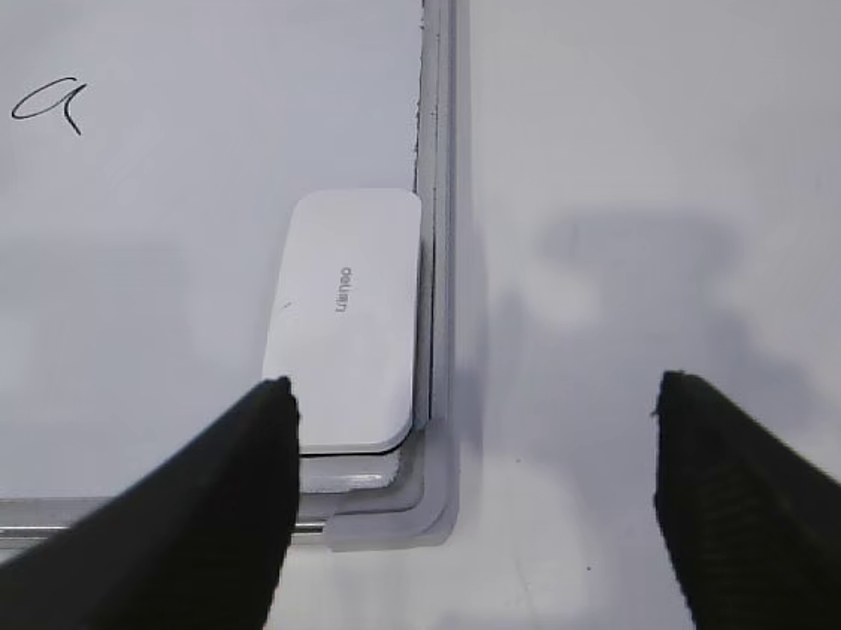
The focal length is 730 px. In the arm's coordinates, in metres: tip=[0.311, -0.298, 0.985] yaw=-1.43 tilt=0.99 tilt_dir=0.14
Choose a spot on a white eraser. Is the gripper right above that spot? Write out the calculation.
White eraser: pixel (344, 318)
Spot straight below the gripper: (466, 603)
Error right in the image ≈ -0.051 m
Error up in the image ≈ 0.105 m
Image right, in the arm's axes = (cos(yaw), sin(yaw)) = (cos(-1.43), sin(-1.43)) = (0.140, -0.990)
Image up, in the arm's axes = (-sin(yaw), cos(yaw)) = (0.990, 0.140)
Move = error right × image right + error up × image up = -0.051 × (0.140, -0.990) + 0.105 × (0.990, 0.140) = (0.097, 0.065) m
Goal = tip + move = (0.311, -0.298) + (0.097, 0.065) = (0.408, -0.233) m
Length of the move = √(0.097² + 0.065²) = 0.117 m
Lined up (within 0.02 m)? 0.117 ≥ 0.02, so no
